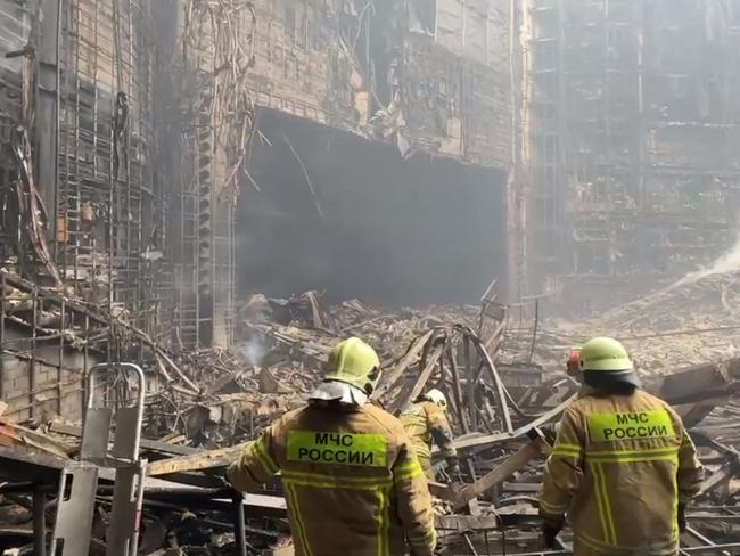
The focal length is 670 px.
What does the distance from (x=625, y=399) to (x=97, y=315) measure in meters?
9.06

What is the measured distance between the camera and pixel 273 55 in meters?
18.1

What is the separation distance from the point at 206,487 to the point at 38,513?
0.85m

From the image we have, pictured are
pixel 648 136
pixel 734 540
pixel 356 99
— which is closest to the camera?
pixel 734 540

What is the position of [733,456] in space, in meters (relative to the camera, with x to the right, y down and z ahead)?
(3.29, 1.61, 6.04)

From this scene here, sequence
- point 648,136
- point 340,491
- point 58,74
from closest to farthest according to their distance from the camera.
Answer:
point 340,491 → point 58,74 → point 648,136

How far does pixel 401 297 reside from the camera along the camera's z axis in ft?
92.5

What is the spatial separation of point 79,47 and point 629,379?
11867 mm

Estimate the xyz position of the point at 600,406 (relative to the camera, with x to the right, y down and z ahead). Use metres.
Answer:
(1.07, 0.60, 3.11)

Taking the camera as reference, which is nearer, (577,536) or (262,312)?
(577,536)

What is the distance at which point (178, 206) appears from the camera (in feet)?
49.8

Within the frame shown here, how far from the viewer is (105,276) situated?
12242 millimetres

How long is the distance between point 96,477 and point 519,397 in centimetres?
741

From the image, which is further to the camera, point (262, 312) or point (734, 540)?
point (262, 312)

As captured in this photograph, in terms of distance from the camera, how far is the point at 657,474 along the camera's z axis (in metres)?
3.06

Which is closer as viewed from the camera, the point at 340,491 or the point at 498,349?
the point at 340,491

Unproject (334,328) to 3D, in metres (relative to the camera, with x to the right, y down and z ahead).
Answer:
(-1.00, 1.41, 18.62)

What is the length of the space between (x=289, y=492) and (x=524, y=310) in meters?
26.7

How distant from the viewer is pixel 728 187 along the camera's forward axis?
111 ft

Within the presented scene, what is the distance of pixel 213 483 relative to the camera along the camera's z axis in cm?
353

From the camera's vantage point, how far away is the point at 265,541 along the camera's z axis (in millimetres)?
4754

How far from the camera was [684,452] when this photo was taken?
10.4ft

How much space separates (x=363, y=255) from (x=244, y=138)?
11.0 meters
